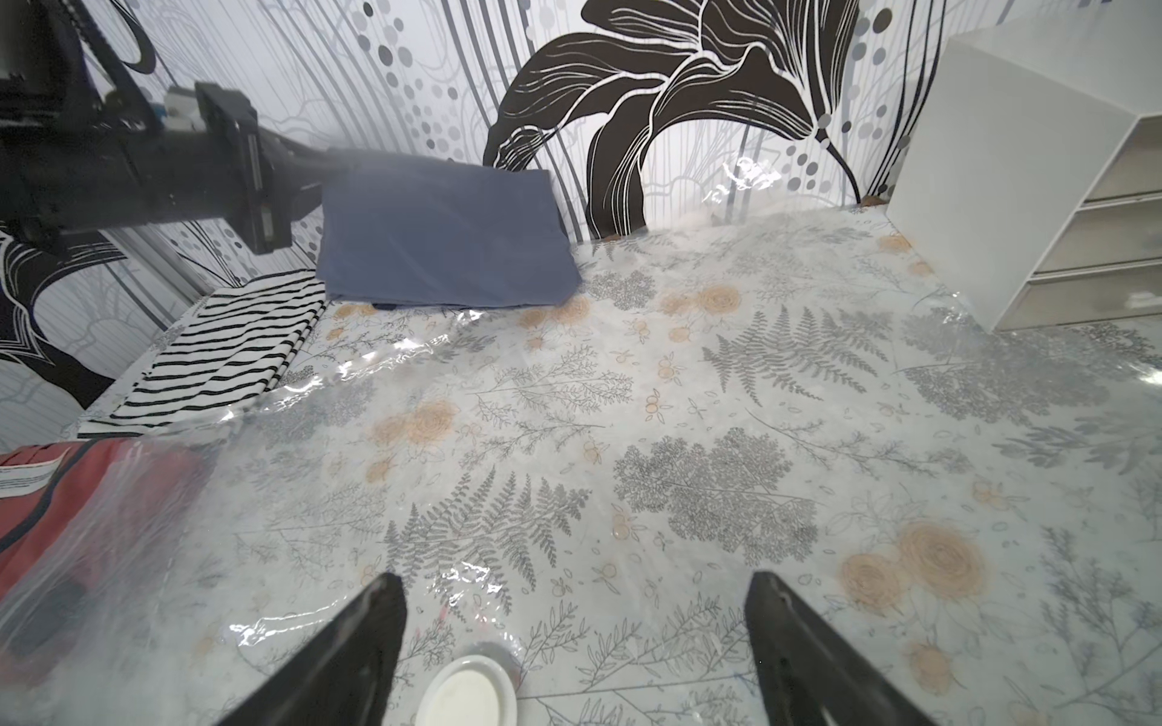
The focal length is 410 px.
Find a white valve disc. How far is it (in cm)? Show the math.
Pixel: (468, 691)
Edges: (426, 688), (515, 688)
Apparent span = 515 - 426 = 89 px
Actual span: about 5.3 cm
Depth = focal length * actual span / apparent span = 410 * 5.3 / 89 = 24.4 cm
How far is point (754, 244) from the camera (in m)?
0.433
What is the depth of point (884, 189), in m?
0.461
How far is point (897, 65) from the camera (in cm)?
38.7
